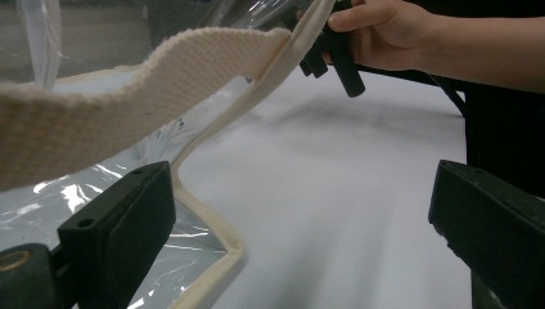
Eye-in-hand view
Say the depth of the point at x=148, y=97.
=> 4.5 centimetres
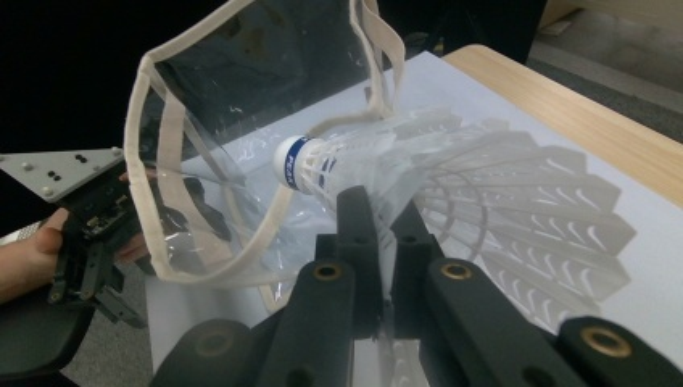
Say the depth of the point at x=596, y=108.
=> 45.8 centimetres
